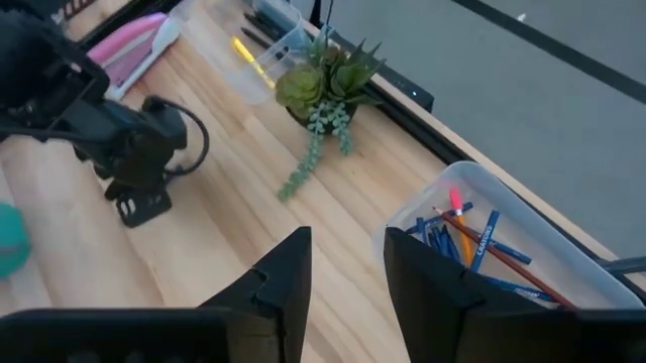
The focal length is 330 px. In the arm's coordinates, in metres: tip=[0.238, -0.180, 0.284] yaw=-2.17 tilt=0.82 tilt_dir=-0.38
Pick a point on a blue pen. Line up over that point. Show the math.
Blue pen: at (486, 238)
Where the gripper would land: (388, 306)
Error right in the image ≈ 0.107 m
Error up in the image ≈ 0.062 m
Image right, in the arm's axes = (cos(yaw), sin(yaw)) = (cos(-2.17), sin(-2.17)) = (-0.564, -0.826)
Image up, in the arm's axes = (-sin(yaw), cos(yaw)) = (0.826, -0.564)
Move = error right × image right + error up × image up = 0.107 × (-0.564, -0.826) + 0.062 × (0.826, -0.564) = (-0.009, -0.123) m
New position = tip + move = (0.238, -0.180) + (-0.009, -0.123) = (0.229, -0.303) m
Length of the move = √((-0.009)² + (-0.123)²) = 0.123 m
Lined up already (within 0.02 m)? 0.123 ≥ 0.02, so no
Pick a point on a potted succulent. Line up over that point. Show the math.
Potted succulent: at (319, 87)
Where the gripper would land: (388, 306)
Error right in the image ≈ -0.059 m
Error up in the image ≈ 0.246 m
Image right, in the arm's axes = (cos(yaw), sin(yaw)) = (cos(-2.17), sin(-2.17)) = (-0.564, -0.826)
Image up, in the arm's axes = (-sin(yaw), cos(yaw)) = (0.826, -0.564)
Move = error right × image right + error up × image up = -0.059 × (-0.564, -0.826) + 0.246 × (0.826, -0.564) = (0.236, -0.090) m
New position = tip + move = (0.238, -0.180) + (0.236, -0.090) = (0.474, -0.270) m
Length of the move = √(0.236² + (-0.090)²) = 0.253 m
Lined up already (within 0.02 m)? 0.253 ≥ 0.02, so no
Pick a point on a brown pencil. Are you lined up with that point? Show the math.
Brown pencil: at (447, 217)
Where the gripper would land: (388, 306)
Error right in the image ≈ 0.073 m
Error up in the image ≈ 0.088 m
Image right, in the arm's axes = (cos(yaw), sin(yaw)) = (cos(-2.17), sin(-2.17)) = (-0.564, -0.826)
Image up, in the arm's axes = (-sin(yaw), cos(yaw)) = (0.826, -0.564)
Move = error right × image right + error up × image up = 0.073 × (-0.564, -0.826) + 0.088 × (0.826, -0.564) = (0.032, -0.110) m
New position = tip + move = (0.238, -0.180) + (0.032, -0.110) = (0.270, -0.290) m
Length of the move = √(0.032² + (-0.110)²) = 0.115 m
Lined up (within 0.02 m)? 0.115 ≥ 0.02, so no
